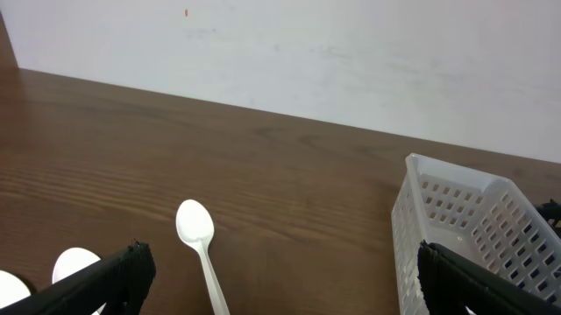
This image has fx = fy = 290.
Horizontally, the spoon @ <194, 221> is offset from the gripper to the left.
Distance from the fingertips to the basket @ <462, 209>: 36.5 cm.
